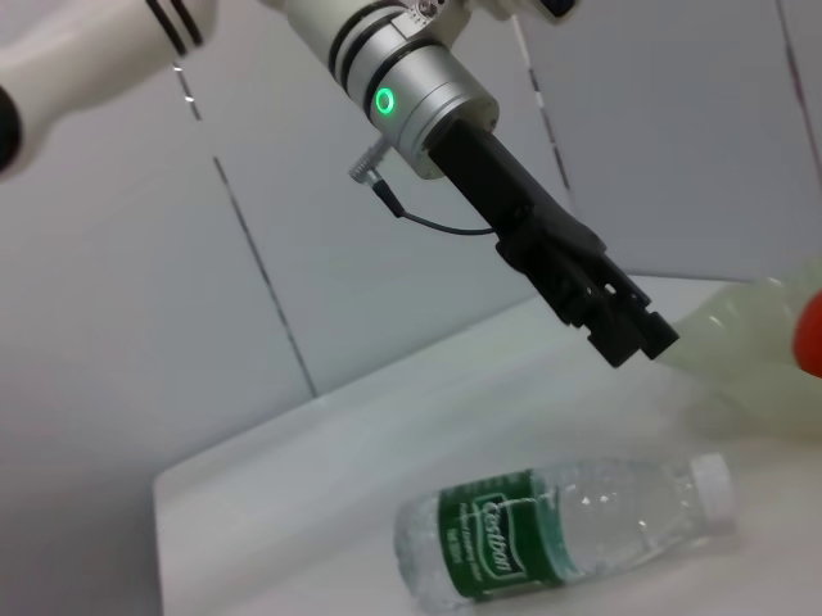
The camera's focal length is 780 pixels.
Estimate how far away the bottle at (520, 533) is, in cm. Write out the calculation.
Actual span ≈ 17.9 cm
Opposite edges: (398, 566), (728, 477)
Span in the image = √((728 − 398)² + (566 − 477)²) = 342 px
Depth = focal length × actual span / span in the image = 780 × 17.9 / 342 = 40.8 cm
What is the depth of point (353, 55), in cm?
47.0
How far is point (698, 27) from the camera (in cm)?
69.3
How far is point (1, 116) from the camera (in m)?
0.422
